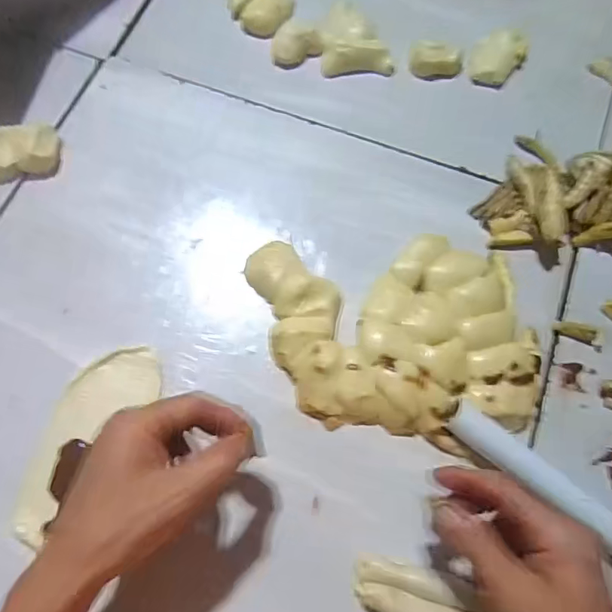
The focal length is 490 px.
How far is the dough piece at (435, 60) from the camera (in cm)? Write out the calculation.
Opposite edges: (409, 60), (462, 60)
Actual size ≈ 5.4 cm
Size in the image = 462 − 409 = 53 px
Depth = focal length × actual size / size in the image = 490 × 5.4 / 53 = 49.9 cm
